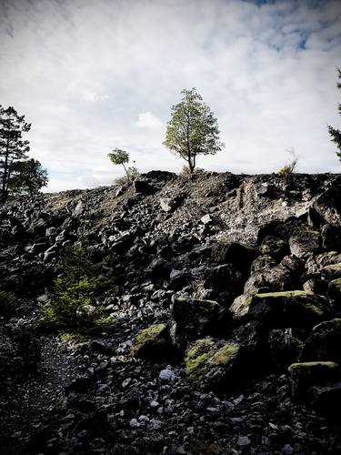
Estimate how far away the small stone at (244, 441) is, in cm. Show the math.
Opposite edges: (237, 441), (250, 441)
Real size ≈ 28.7 cm
Apparent size = 250 - 237 = 13 px
Focal length ≈ 270 px
Depth = focal length × real size / apparent size = 270 × 28.7 / 13 = 596.1 cm
